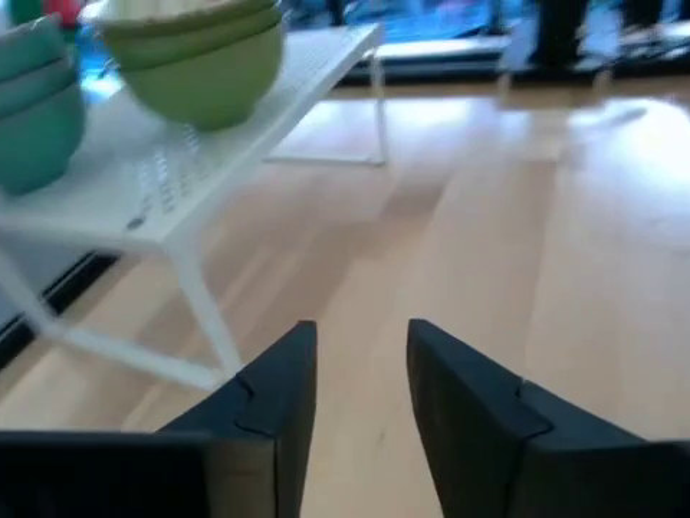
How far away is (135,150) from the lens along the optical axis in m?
0.309

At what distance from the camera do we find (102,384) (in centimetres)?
34.0

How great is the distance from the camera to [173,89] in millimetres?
262

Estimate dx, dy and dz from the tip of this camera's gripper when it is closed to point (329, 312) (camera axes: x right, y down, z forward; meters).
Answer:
(-0.014, 0.022, 0.253)

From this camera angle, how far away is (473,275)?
0.375m

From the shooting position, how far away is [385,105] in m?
0.688

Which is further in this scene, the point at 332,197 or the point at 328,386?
the point at 332,197

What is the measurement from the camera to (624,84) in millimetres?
621

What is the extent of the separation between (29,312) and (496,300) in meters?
0.386

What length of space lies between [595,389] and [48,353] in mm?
411

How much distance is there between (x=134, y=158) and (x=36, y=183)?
2.42 inches

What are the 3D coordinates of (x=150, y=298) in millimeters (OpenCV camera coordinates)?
(-179, 36, 414)

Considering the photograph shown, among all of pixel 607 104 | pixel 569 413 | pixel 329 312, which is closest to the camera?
pixel 569 413

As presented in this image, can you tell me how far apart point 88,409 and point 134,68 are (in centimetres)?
23.9

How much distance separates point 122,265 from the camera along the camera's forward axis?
461 mm

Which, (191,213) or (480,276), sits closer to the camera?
(191,213)

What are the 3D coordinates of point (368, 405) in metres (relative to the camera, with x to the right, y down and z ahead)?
(0.014, 0.092, 0.294)

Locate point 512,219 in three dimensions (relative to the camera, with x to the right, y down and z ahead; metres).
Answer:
(0.148, -0.035, 0.427)

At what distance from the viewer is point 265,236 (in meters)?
0.461

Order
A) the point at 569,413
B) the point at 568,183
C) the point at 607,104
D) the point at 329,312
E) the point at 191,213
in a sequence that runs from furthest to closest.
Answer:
the point at 607,104 > the point at 568,183 > the point at 329,312 > the point at 191,213 > the point at 569,413

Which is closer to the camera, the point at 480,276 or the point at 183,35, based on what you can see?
the point at 183,35

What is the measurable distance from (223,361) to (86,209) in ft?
0.396

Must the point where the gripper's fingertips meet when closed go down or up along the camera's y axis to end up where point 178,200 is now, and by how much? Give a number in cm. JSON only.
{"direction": "up", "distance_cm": 5.2}

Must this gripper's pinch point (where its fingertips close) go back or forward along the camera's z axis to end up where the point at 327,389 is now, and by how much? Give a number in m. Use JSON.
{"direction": "forward", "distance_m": 0.197}

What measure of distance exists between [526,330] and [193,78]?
26.7cm

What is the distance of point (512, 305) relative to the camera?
1.134 feet

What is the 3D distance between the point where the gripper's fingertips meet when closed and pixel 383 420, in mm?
192
